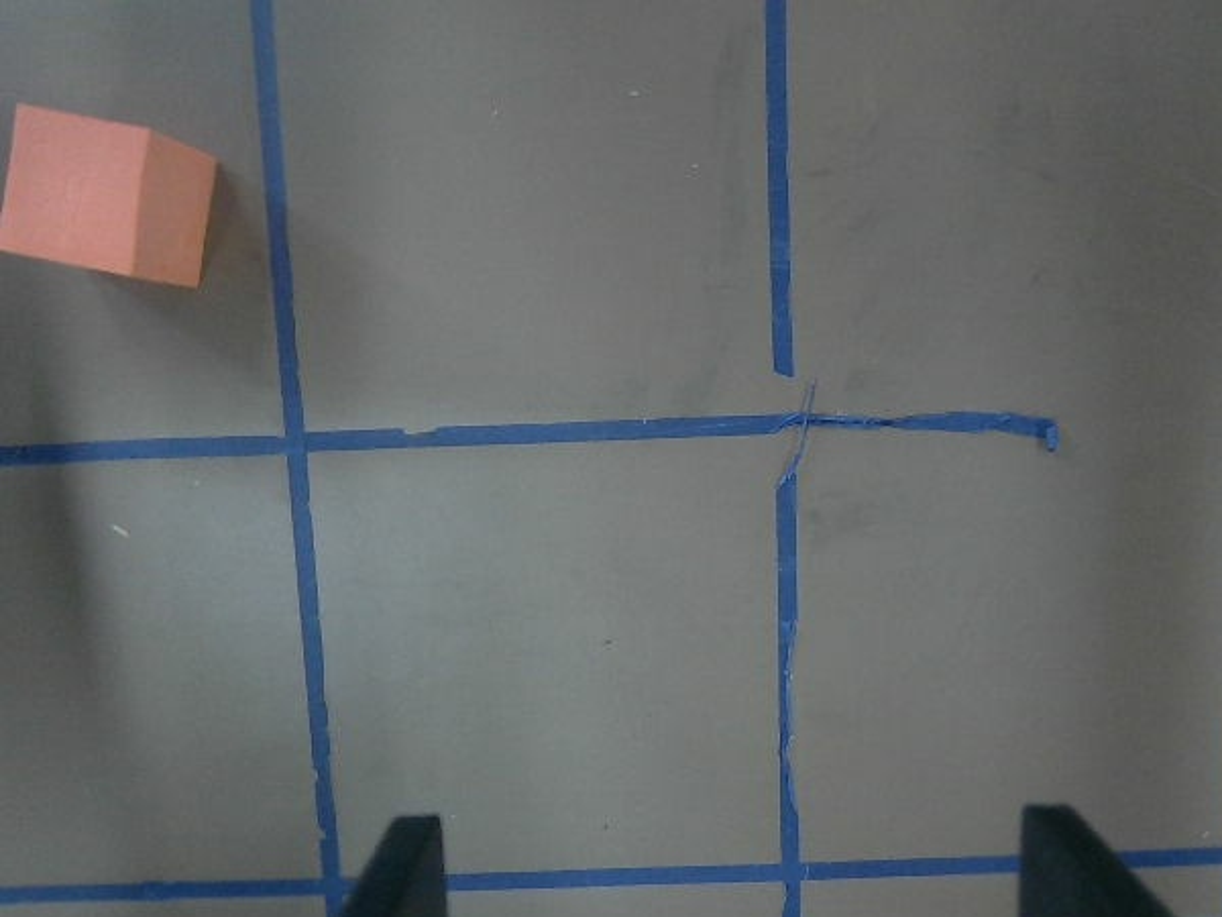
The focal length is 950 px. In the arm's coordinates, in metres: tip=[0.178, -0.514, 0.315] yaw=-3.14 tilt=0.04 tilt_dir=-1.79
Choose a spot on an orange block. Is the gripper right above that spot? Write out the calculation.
Orange block: pixel (102, 194)
Where the gripper would land: (679, 565)
Error right in the image ≈ -0.242 m
Error up in the image ≈ 0.173 m
Image right, in the arm's axes = (cos(yaw), sin(yaw)) = (cos(-3.14), sin(-3.14)) = (-1.000, -0.002)
Image up, in the arm's axes = (-sin(yaw), cos(yaw)) = (0.002, -1.000)
Move = error right · image right + error up · image up = -0.242 · (-1.000, -0.002) + 0.173 · (0.002, -1.000) = (0.242, -0.173) m
Goal = tip + move = (0.178, -0.514) + (0.242, -0.173) = (0.420, -0.687) m
Length of the move = √(0.242² + (-0.173)²) = 0.297 m
Lined up (within 0.02 m)? 0.297 ≥ 0.02, so no
